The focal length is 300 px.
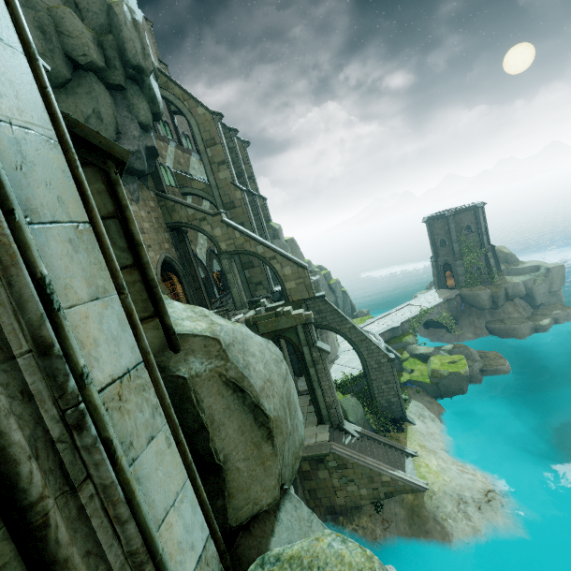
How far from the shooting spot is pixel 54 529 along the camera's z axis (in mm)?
1361

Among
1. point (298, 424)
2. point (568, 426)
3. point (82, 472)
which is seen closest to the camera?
point (82, 472)

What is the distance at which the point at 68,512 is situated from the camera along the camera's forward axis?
147 centimetres

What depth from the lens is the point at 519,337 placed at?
32.6 m

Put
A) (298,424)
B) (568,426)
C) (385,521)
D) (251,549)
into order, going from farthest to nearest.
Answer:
(568,426) → (385,521) → (298,424) → (251,549)

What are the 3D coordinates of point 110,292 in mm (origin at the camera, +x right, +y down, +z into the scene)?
(-1126, 45, 1923)

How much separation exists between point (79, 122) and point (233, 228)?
1990cm

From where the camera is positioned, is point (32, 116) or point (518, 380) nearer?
point (32, 116)

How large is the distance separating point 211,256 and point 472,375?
88.4 feet

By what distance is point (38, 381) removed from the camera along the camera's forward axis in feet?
4.71

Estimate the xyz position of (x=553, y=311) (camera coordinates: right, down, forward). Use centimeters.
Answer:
(2989, 288, 3359)

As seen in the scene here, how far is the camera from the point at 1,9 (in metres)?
1.68

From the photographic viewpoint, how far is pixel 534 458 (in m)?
20.9

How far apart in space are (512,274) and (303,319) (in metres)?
34.7

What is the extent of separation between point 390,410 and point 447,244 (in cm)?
2456

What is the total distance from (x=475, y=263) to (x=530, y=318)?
837cm

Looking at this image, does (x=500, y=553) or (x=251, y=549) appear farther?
(x=500, y=553)

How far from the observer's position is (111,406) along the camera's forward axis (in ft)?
5.61

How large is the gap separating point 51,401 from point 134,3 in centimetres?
4328

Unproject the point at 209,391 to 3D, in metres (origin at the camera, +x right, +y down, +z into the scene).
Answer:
(-0.72, 1.00, 2.80)

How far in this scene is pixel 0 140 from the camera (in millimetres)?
1482

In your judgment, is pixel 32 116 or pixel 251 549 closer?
pixel 32 116

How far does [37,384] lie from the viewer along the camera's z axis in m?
1.43
